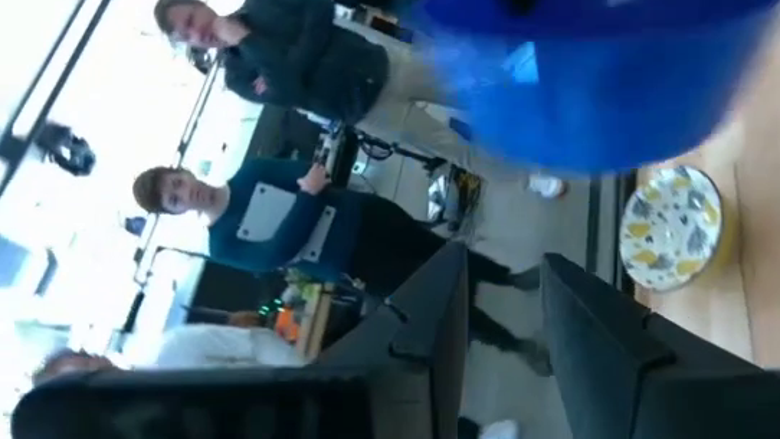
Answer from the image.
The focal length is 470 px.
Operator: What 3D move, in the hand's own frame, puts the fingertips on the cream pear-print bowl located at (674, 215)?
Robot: right by 8.1 inches, then down by 5.1 inches, then forward by 13.5 inches
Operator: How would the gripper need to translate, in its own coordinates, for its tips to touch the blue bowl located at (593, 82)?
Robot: right by 1.2 inches, then up by 1.5 inches, then forward by 2.0 inches
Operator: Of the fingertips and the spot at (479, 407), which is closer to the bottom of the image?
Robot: the spot at (479, 407)
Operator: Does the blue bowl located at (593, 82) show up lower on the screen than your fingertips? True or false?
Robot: false
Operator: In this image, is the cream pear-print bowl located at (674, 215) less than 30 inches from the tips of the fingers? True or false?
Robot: true
